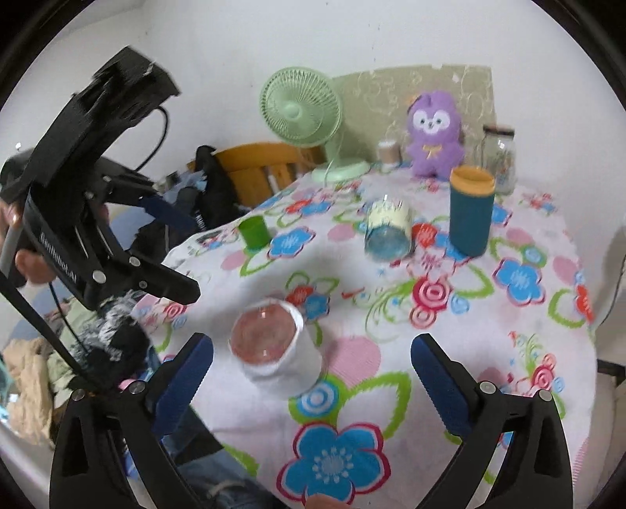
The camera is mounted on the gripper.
[request] Report the depth difference of point (281, 268) with respect to the cup at (274, 345). Use a full sentence.
[reply] In this image, point (281, 268) is behind the cup at (274, 345) by roughly 19.2 centimeters.
[request] Report the depth difference of point (441, 129) with respect to the teal tumbler at (470, 211). Use a full sentence.
[reply] In this image, point (441, 129) is behind the teal tumbler at (470, 211) by roughly 17.8 centimeters.
[request] Report the depth difference of point (275, 229) with respect to point (482, 365). Use a full sentence.
[reply] In this image, point (275, 229) is behind point (482, 365) by roughly 31.0 centimeters.
[request] Report the depth difference of point (373, 232) with respect to point (326, 444). Use a full sentence.
[reply] In this image, point (373, 232) is behind point (326, 444) by roughly 13.1 centimeters.
